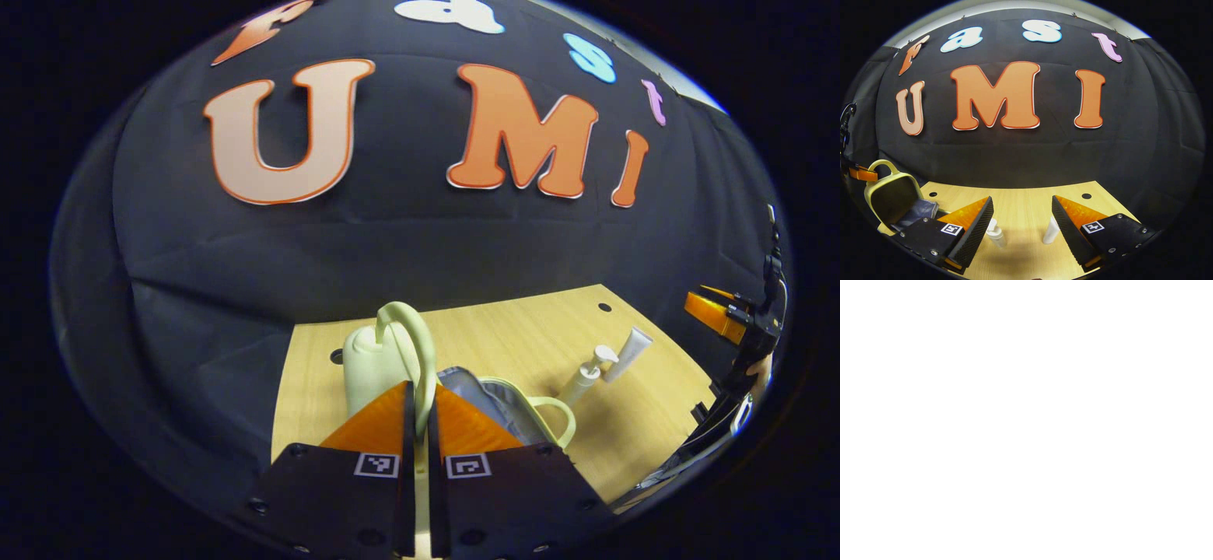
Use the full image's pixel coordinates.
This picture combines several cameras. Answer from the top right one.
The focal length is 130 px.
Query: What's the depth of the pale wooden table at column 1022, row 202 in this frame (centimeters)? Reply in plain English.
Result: The camera is separated from the pale wooden table at column 1022, row 202 by 53.6 cm.
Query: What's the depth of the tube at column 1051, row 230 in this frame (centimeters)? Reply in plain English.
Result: The camera is separated from the tube at column 1051, row 230 by 25.0 cm.
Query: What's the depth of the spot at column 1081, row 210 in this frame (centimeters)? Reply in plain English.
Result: The camera is separated from the spot at column 1081, row 210 by 9.8 cm.
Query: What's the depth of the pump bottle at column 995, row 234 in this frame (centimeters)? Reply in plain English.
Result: The camera is separated from the pump bottle at column 995, row 234 by 21.8 cm.
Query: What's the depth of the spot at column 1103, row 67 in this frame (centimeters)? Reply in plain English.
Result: The camera is separated from the spot at column 1103, row 67 by 42.7 cm.
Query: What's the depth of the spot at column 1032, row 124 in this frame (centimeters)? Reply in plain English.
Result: The camera is separated from the spot at column 1032, row 124 by 49.5 cm.
